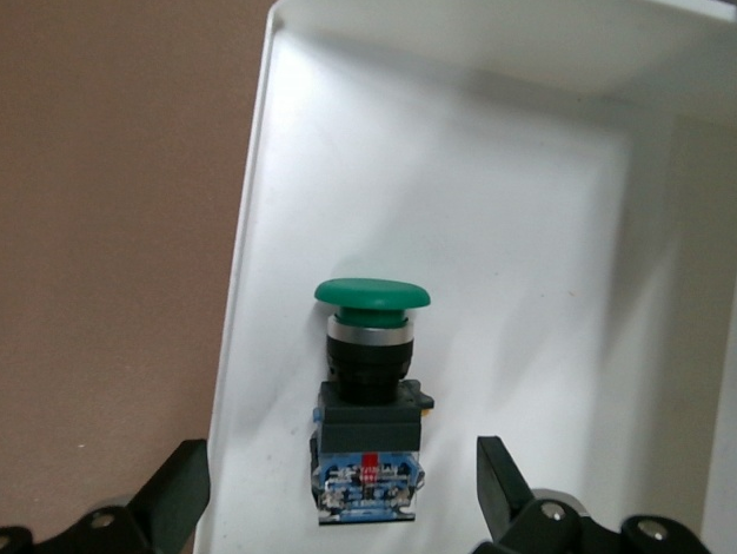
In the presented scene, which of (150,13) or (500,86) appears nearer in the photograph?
(500,86)

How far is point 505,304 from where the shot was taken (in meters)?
0.18

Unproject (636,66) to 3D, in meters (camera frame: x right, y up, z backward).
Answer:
(0.094, 0.074, -0.158)

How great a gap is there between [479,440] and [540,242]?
84mm

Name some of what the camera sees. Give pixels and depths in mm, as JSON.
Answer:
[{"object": "green-capped button", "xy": [370, 391], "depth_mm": 148}]

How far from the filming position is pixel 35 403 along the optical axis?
0.775 feet

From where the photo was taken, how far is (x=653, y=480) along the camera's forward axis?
0.19 meters

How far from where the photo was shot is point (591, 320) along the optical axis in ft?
0.61

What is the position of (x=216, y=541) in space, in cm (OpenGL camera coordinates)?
(-5.7, -9.9, -16.9)

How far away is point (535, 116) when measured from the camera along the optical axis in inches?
7.05

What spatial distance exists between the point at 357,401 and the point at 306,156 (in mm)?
89

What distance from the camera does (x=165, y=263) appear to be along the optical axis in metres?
0.24

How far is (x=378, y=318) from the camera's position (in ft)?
0.48

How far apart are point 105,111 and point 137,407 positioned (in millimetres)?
155

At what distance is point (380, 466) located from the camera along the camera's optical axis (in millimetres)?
149

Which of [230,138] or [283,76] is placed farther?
[230,138]

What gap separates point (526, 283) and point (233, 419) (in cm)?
12.5

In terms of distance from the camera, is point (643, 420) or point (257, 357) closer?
point (257, 357)
